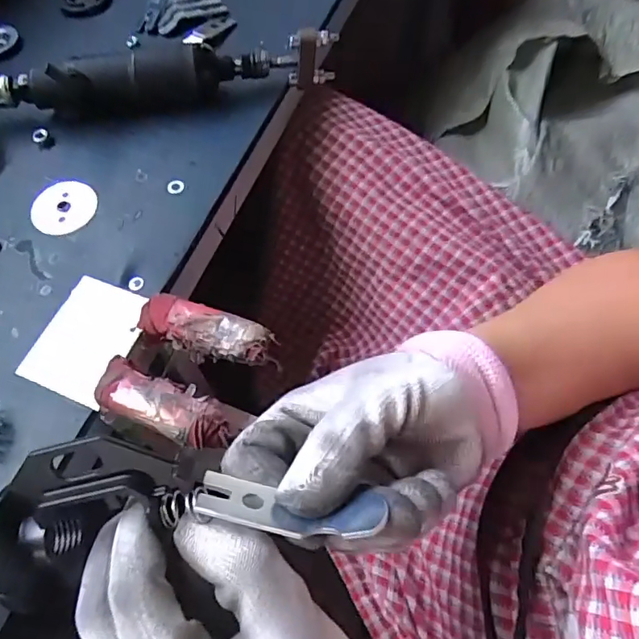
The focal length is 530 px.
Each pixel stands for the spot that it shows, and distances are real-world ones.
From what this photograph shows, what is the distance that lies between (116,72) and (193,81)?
2.24 inches

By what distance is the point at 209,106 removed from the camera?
40.3 centimetres

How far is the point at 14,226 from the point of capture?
34.3cm

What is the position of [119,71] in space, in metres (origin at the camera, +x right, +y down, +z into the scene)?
(-0.147, -0.182, 0.372)

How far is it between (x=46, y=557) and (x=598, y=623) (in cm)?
20.5

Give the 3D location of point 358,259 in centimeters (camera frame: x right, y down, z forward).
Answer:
(2.9, -5.1, 46.1)

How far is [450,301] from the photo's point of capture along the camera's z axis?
0.430 metres

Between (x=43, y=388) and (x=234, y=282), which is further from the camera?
(x=234, y=282)

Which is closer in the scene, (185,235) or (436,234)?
(185,235)

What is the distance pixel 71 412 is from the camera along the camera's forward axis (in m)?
0.278

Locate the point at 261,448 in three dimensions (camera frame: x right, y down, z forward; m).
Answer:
(-0.024, 0.050, 0.206)

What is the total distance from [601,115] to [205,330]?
54.5 cm

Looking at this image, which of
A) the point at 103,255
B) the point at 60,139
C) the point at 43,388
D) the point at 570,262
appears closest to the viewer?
the point at 43,388

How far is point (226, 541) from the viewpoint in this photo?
6.80 inches

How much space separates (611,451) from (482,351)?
11.2 centimetres

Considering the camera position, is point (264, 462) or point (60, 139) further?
point (60, 139)

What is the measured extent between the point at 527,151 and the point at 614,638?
43.1 centimetres

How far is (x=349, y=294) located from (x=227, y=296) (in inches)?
4.38

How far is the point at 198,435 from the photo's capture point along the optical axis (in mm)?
251

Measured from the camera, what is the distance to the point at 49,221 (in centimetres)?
34.6

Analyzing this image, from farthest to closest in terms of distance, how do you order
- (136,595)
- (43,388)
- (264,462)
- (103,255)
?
(103,255), (43,388), (264,462), (136,595)

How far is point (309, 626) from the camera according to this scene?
17.6 centimetres

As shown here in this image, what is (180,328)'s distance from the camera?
11.00 inches
